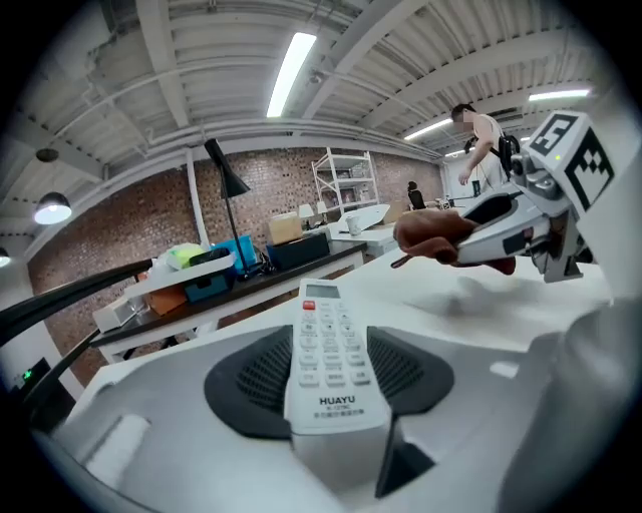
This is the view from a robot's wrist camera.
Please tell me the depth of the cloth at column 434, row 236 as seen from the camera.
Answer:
6 inches
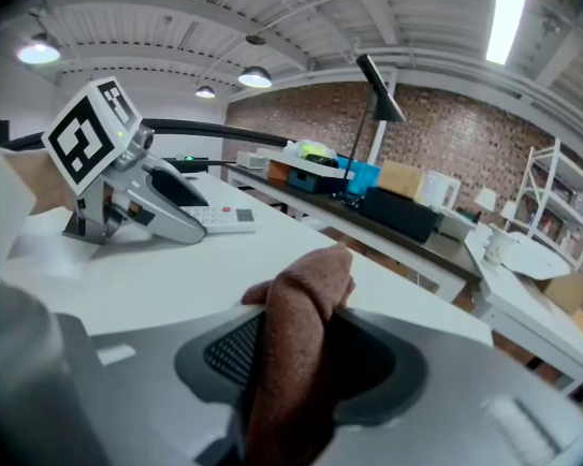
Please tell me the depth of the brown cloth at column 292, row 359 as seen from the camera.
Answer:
3 inches
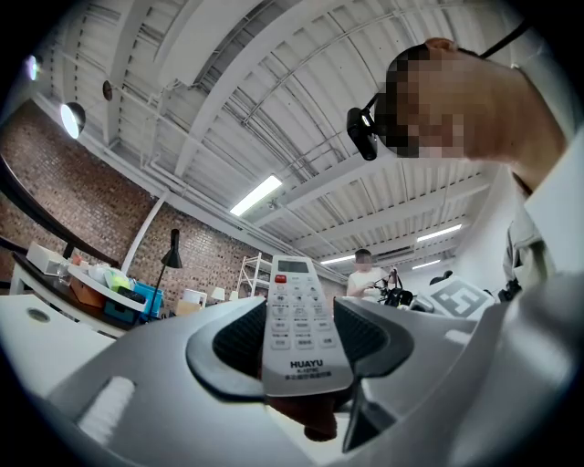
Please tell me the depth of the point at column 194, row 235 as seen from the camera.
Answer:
97 inches
